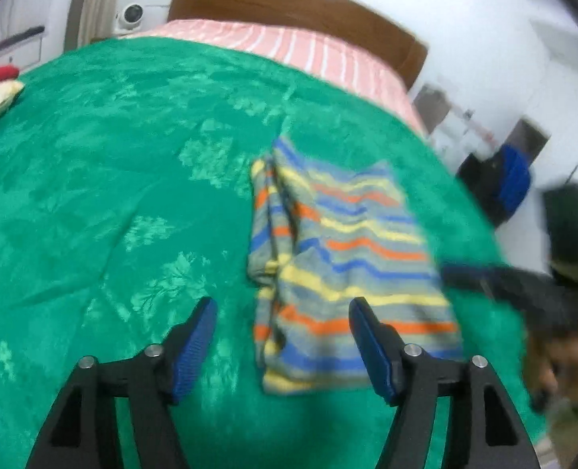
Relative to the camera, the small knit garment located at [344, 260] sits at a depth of 7.7 in.
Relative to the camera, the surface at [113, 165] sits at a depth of 7.5 in.
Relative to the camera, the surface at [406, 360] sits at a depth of 2.7 in.
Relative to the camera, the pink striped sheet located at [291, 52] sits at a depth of 41.6 in.
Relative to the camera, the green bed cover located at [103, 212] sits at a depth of 6.2 in.
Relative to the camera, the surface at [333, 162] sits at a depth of 14.0 in.
